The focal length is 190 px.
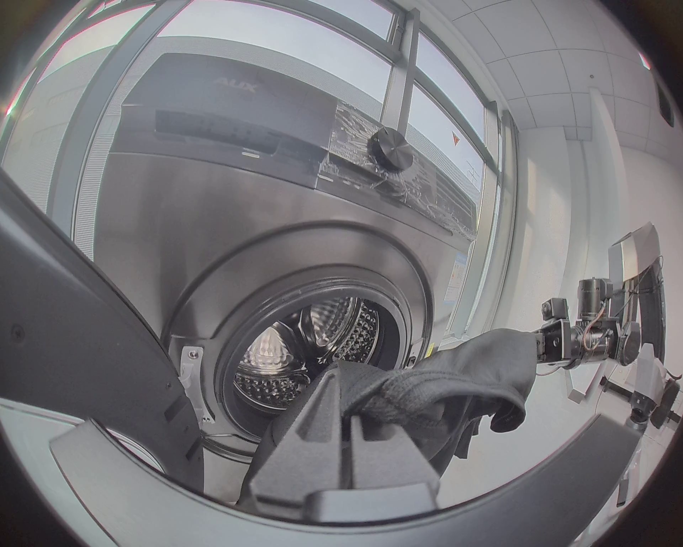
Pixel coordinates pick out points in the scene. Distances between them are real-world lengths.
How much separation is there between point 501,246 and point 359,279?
225.4cm

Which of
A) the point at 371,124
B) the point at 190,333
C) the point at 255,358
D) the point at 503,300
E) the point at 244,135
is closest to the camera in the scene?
the point at 244,135

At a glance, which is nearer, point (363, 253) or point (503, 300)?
point (363, 253)

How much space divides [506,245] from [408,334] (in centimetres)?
219.0

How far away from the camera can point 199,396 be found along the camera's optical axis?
0.544 ft

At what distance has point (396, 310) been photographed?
289 mm

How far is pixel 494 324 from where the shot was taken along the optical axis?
1732 millimetres

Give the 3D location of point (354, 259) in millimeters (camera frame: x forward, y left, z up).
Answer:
(232, -17, 17)

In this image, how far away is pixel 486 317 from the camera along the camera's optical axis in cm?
170.9

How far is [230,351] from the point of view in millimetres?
178

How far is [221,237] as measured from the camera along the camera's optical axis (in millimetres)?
149

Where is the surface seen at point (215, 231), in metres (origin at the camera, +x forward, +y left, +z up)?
(0.145, 0.113, 0.037)

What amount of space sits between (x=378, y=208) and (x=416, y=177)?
0.087 m

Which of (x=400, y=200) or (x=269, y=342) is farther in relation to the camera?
(x=269, y=342)

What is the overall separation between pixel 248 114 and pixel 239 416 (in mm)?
358

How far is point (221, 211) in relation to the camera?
0.468 ft

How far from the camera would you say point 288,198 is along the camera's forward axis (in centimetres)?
16.9

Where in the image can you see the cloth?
(440, 377)
